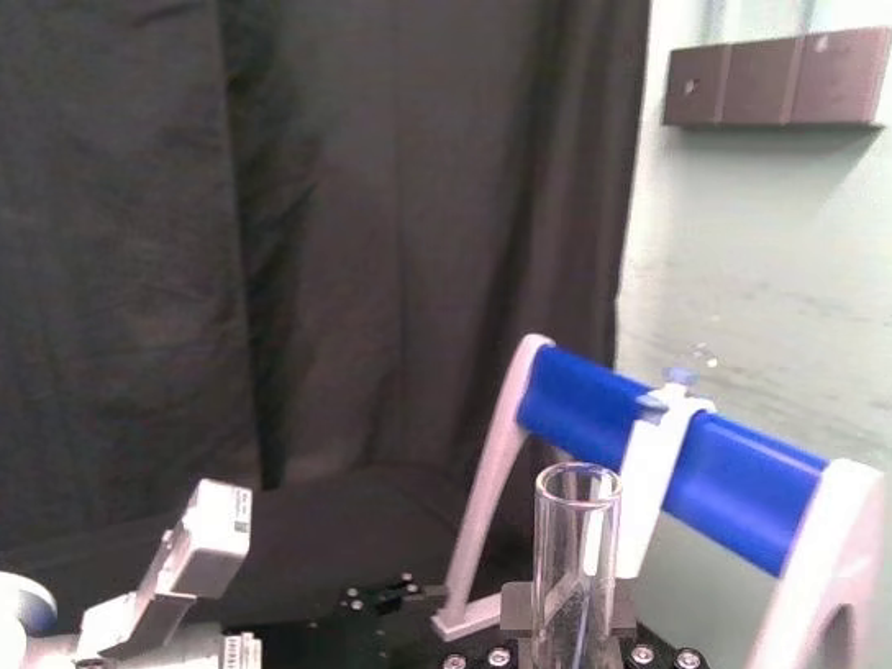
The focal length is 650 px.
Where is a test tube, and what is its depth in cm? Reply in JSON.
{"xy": [566, 623], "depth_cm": 13.1}
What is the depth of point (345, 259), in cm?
77.0
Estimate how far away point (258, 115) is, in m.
0.66
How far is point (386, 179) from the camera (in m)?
0.76
